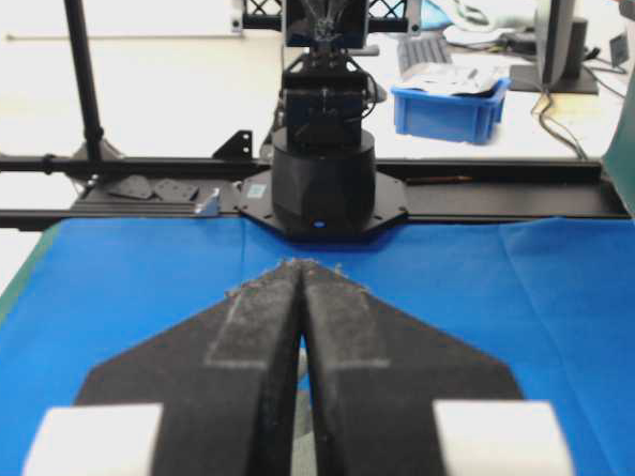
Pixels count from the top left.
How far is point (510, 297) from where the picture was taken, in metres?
0.674 metres
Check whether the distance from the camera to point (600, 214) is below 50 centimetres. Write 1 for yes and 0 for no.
0
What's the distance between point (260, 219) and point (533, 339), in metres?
0.310 metres
